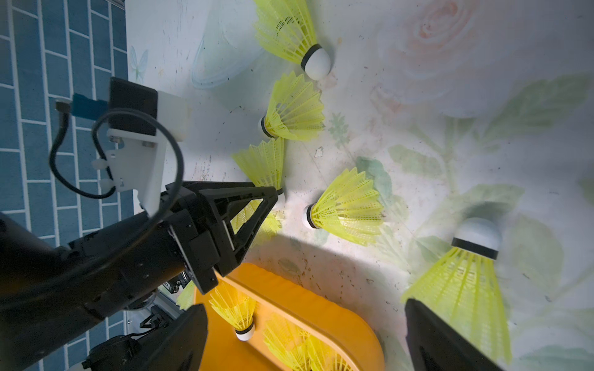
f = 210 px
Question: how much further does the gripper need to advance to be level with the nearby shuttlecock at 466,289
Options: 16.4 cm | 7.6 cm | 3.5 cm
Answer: 3.5 cm

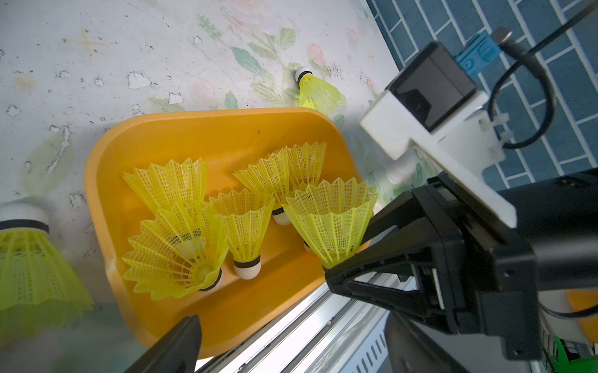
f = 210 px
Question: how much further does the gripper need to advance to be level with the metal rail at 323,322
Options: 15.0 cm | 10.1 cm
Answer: 10.1 cm

